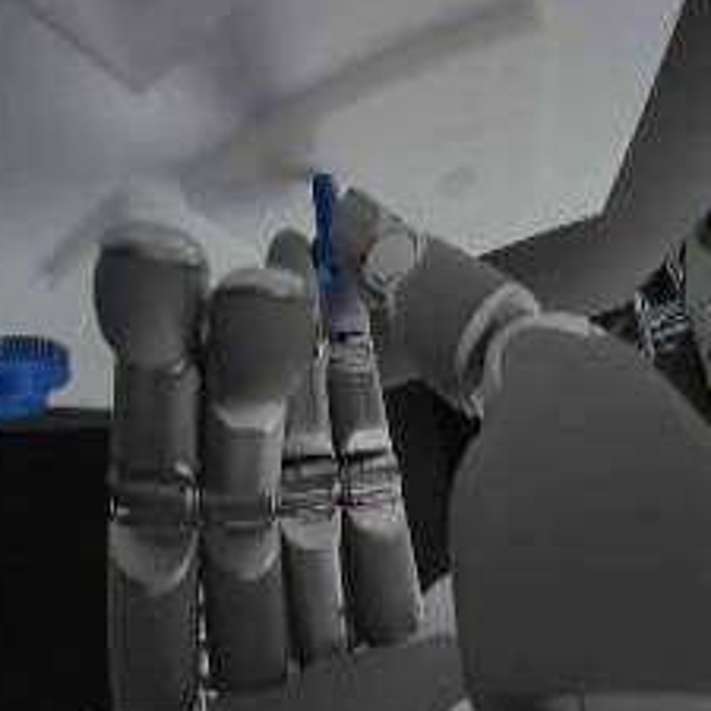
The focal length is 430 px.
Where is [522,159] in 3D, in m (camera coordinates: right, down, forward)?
(0.065, -0.064, 0.156)

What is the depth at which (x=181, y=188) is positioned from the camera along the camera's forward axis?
12.6 cm

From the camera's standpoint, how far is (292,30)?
88 millimetres

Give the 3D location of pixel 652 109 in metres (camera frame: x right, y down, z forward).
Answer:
(0.124, -0.089, 0.143)

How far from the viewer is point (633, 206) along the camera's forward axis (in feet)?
0.763

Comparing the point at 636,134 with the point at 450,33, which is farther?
the point at 636,134

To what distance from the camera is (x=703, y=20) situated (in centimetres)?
9.7

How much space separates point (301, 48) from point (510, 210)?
136 millimetres

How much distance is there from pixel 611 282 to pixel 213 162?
42.9 centimetres

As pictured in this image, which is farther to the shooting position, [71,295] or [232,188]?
[71,295]

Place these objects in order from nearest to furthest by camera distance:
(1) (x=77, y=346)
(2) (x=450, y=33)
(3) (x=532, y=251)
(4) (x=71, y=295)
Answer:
1. (2) (x=450, y=33)
2. (4) (x=71, y=295)
3. (1) (x=77, y=346)
4. (3) (x=532, y=251)

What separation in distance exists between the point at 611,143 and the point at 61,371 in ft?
0.902

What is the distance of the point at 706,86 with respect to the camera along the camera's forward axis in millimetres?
128

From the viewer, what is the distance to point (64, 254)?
0.441ft

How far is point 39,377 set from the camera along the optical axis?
185 mm

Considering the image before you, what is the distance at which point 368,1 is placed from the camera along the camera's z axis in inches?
3.33

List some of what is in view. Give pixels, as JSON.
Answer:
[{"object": "thin blue pin", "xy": [327, 229]}]

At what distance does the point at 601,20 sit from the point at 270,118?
0.097 m
